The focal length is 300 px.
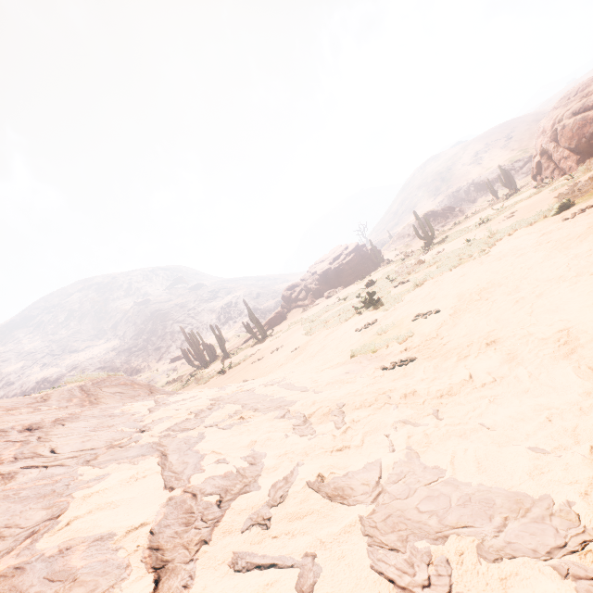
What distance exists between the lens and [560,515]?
105 cm

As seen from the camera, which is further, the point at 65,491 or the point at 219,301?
the point at 219,301

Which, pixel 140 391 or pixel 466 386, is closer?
pixel 466 386

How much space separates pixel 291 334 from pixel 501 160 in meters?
66.6

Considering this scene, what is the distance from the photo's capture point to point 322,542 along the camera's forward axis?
1.10 m

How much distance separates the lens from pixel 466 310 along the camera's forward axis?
5.07 meters

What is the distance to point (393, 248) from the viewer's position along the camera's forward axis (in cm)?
4403

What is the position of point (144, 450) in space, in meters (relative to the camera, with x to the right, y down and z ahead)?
(-1.10, 1.11, 2.14)

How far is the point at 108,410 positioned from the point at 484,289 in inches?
261

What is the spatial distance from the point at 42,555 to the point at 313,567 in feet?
3.28

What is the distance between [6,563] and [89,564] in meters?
0.30

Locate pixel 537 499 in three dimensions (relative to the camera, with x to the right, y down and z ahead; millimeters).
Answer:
(936, 788, 1149)

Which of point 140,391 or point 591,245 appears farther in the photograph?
point 140,391

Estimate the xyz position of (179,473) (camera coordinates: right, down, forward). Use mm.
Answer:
(-691, 1041, 1748)

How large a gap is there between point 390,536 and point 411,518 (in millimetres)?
138

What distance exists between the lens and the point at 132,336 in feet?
230

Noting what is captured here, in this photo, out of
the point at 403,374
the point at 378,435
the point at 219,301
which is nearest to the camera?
the point at 378,435

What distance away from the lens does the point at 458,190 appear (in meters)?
63.3

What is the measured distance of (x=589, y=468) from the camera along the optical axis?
4.23 ft

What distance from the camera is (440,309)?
6.01 meters

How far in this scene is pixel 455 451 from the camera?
1.62 m

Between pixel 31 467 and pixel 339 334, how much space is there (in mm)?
7887

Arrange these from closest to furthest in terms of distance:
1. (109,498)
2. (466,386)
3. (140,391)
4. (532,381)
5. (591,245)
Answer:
(109,498) → (532,381) → (466,386) → (591,245) → (140,391)
